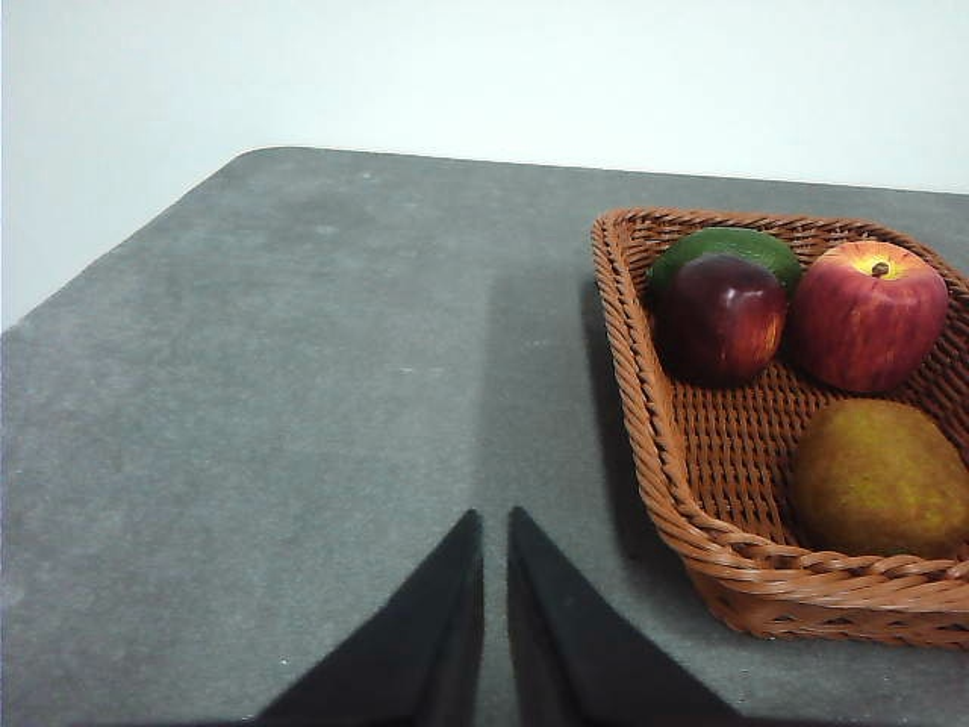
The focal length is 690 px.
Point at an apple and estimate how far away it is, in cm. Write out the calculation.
Location: (869, 303)
Endpoints: (832, 383), (900, 246)
Size in pixels = √((900 − 832)² + (383 − 246)²) = 153 px
Physical size ≈ 7.8 cm
Distance from the camera = focal length × physical size / size in pixels = 690 × 7.8 / 153 = 35.2 cm
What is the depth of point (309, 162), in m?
0.671
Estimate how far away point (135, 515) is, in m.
0.274
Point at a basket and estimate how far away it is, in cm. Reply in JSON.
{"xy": [712, 447], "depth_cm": 31.4}
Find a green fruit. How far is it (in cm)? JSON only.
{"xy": [762, 249], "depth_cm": 38.3}
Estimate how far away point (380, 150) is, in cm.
70.2
